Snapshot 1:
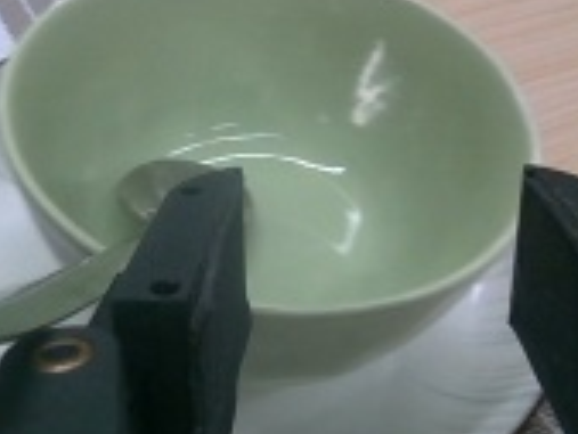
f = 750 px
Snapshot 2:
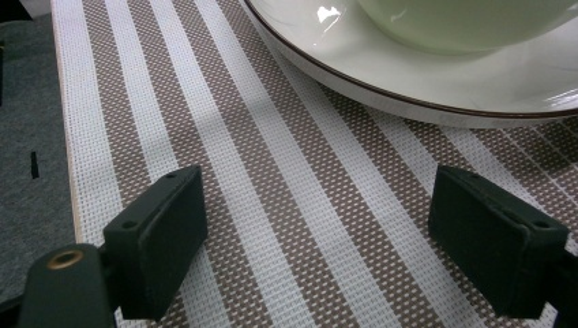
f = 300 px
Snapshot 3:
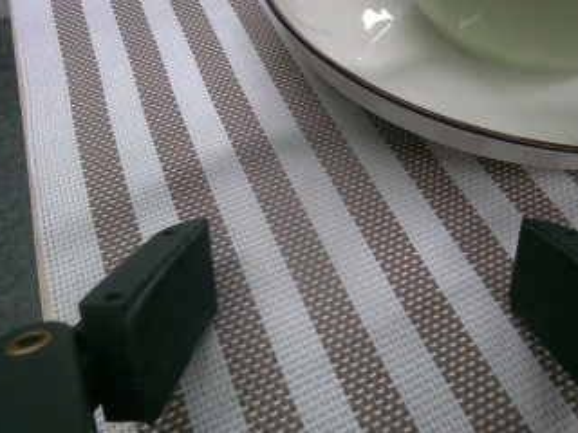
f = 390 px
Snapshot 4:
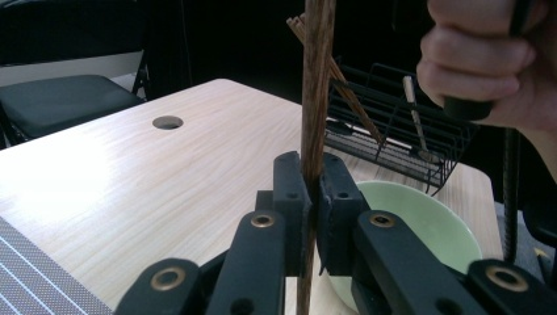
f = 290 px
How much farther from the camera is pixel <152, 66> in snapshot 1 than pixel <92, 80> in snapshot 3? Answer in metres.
0.059m
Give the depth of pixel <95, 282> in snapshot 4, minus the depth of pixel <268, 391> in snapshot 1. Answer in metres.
0.045m
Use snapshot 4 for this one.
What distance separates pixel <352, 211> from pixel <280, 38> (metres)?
~1.188m
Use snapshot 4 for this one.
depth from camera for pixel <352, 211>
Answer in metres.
~0.077m
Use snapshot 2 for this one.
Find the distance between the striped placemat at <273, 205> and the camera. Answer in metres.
~0.106m
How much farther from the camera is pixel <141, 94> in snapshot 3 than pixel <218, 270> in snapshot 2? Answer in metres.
0.049m
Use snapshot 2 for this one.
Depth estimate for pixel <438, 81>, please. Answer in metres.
~0.131m
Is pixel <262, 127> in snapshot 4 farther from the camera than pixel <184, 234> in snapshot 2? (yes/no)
yes
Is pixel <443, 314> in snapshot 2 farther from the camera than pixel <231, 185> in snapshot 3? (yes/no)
no
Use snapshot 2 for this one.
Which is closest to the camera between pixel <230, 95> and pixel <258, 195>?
pixel <258, 195>
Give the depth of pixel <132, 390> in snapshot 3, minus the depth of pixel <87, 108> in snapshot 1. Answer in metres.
-0.129m
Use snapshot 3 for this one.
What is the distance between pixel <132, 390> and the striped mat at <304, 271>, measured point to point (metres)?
~0.053m
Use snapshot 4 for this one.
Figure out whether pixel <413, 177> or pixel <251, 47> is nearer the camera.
pixel <413, 177>
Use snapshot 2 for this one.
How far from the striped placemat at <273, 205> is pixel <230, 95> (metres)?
~0.056m
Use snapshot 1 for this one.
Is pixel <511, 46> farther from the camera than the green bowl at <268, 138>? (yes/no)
yes
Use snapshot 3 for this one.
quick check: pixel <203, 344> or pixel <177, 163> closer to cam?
pixel <203, 344>
